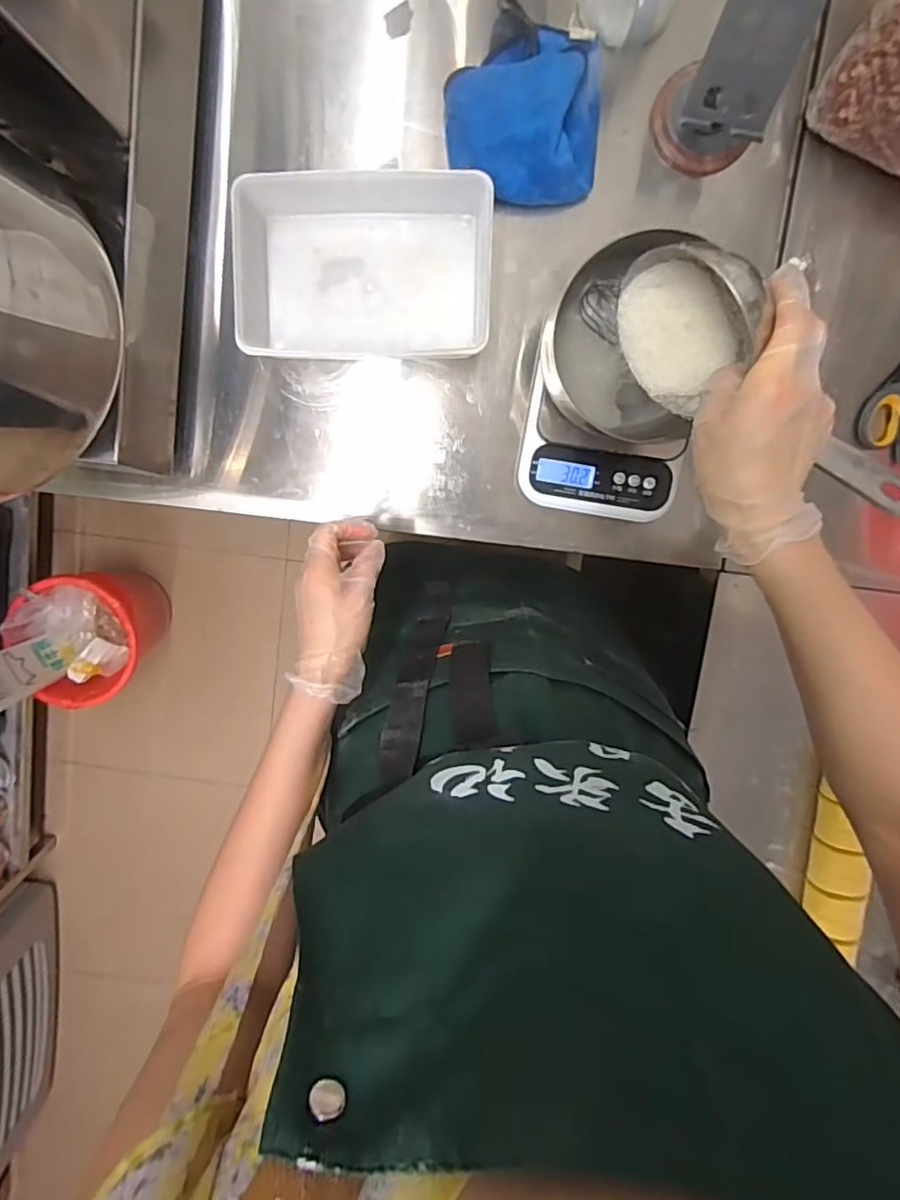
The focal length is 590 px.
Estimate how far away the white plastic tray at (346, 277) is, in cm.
53.6
